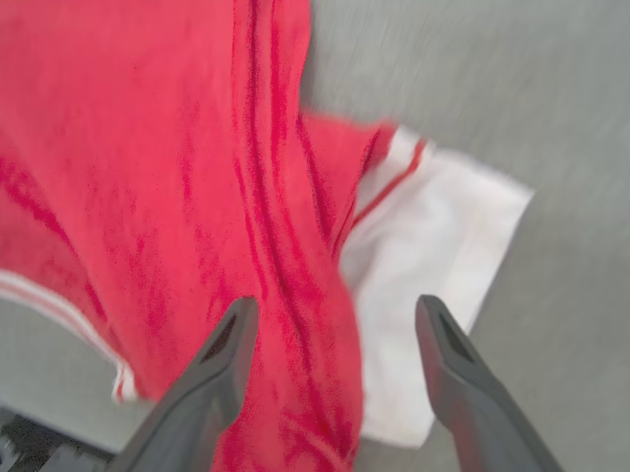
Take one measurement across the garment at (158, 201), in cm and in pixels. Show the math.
Physical span ≈ 20.5 cm
Edges: (64, 326), (308, 4)
Apparent span = √((308 - 64)² + (326 - 4)²) = 404 px
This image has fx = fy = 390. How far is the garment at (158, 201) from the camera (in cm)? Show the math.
Distance from the camera = focal length · physical span / apparent span = 390 · 20.5 / 404 = 19.8 cm
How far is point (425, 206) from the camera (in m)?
0.165
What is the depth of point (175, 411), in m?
0.070
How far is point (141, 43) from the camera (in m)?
0.192
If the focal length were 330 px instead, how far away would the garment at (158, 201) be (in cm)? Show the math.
Distance from the camera = focal length · physical span / apparent span = 330 · 20.5 / 404 = 16.7 cm
